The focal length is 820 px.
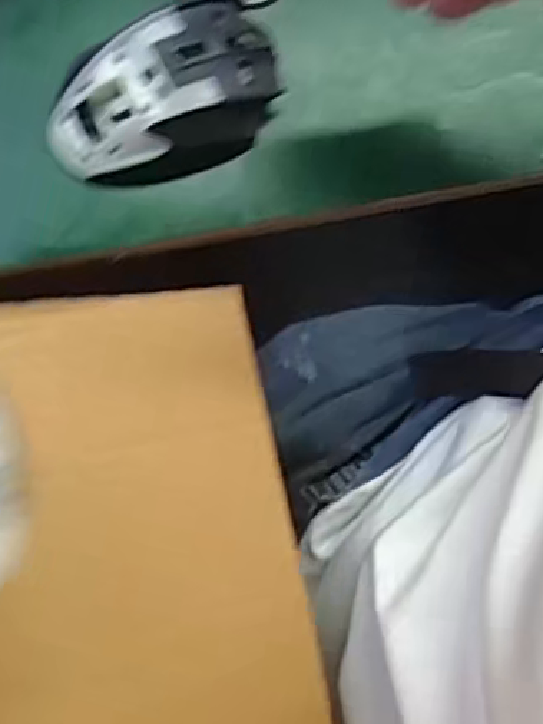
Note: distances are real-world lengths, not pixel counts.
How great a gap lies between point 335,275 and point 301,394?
78 millimetres

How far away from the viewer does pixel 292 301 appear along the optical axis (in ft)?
1.722

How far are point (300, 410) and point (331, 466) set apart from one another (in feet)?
0.123

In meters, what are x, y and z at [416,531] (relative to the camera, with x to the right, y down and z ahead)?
(0.068, 0.082, 0.419)

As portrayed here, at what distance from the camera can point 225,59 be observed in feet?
1.264

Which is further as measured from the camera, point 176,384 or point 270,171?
point 270,171

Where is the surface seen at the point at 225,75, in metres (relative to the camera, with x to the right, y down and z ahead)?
(-0.023, -0.137, 0.387)

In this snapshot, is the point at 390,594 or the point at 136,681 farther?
the point at 390,594

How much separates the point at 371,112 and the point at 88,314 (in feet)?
0.616

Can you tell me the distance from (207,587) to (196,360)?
10.2 cm

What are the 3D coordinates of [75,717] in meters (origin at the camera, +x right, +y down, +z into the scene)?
(-0.077, 0.137, 0.313)

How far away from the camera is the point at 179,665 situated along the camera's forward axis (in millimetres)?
346

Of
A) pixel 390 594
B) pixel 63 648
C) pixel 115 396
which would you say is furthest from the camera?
pixel 390 594

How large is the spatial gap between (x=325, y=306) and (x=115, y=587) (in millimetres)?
253

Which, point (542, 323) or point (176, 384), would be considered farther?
point (542, 323)

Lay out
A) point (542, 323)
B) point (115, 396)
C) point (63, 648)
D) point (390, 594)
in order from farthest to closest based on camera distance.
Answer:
point (542, 323) > point (390, 594) > point (115, 396) > point (63, 648)

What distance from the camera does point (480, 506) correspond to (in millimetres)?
401

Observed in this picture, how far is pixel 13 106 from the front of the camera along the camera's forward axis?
1.343 feet

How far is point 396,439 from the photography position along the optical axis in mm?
489

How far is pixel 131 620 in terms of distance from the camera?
1.114 feet

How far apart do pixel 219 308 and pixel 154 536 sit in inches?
4.42

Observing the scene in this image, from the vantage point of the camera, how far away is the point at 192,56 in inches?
14.90

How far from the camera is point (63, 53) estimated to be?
0.414 metres
